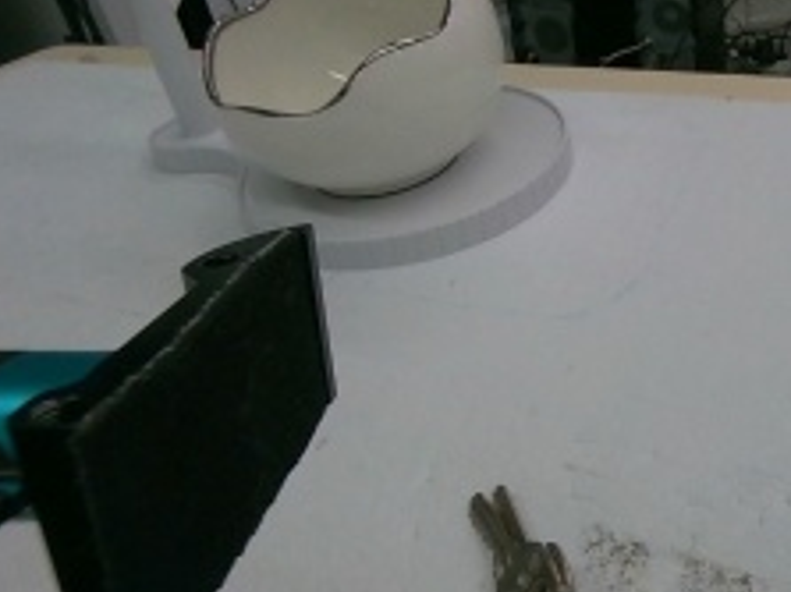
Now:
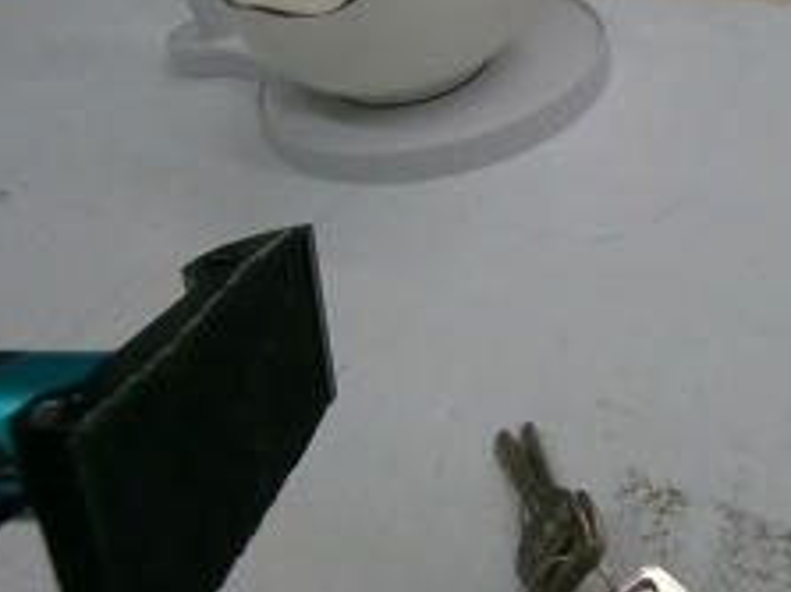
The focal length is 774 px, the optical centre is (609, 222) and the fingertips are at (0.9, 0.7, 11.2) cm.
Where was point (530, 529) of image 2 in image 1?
[503, 583]
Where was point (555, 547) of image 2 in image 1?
out of view
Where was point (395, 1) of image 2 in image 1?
[374, 102]
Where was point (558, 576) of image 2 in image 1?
out of view
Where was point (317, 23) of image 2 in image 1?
[300, 121]
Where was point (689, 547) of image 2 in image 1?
out of view
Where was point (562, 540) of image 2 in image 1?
[534, 589]
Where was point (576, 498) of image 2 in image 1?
[547, 549]
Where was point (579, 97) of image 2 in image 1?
[543, 187]
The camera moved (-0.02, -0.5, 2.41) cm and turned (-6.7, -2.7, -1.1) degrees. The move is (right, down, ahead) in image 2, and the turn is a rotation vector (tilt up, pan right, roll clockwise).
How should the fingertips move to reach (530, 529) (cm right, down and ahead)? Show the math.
Match in image 1: (503, 583)
Lens distortion: small
Corrected for the turn = (503, 583) rotated by (6.7, 2.7, 1.1) degrees = (538, 475)
Shift in y = 475 − 529 = -54 px
Pixels from centre = 475 − 222 = 253 px
Depth = (focal length × move down − pixels from centre × move ahead) / shift = (774 × (-0.5) − 253 × 2.41) / (-54) = (-387 − 609.73) / (-54) = -996.73 / (-54) = 18.5 cm
Right of the camera = (x − centre x) × depth / focal length = (530 − 609) × 18.5 / 774 = -1.9 cm
Down from the camera = (y − centre y) × depth / focal length = (529 − 222) × 18.5 / 774 = 7.3 cm
Offset = (right, down, depth) − fingertips = (-1.9, 7.3, 18.5) − (0.9, 0.7, 11.2) = (-2.8, 6.6, 7.3) cm
Would closing now pinch that exact spot? no
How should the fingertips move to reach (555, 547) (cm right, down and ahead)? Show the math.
Match in image 1: out of view, so can't triangulate
Depth by eye ≈ 17.8 cm
Right of the camera = (x − centre x) × depth / focal length = (555 − 609) × 17.8 / 774 = -1.2 cm
Down from the camera = (y − centre y) × depth / focal length = (547 − 222) × 17.8 / 774 = 7.5 cm
Offset = (right, down, depth) − fingertips = (-1.2, 7.5, 17.8) − (0.9, 0.7, 11.2) = (-2.1, 6.8, 6.6) cm
Would closing now pinch that exact spot? no
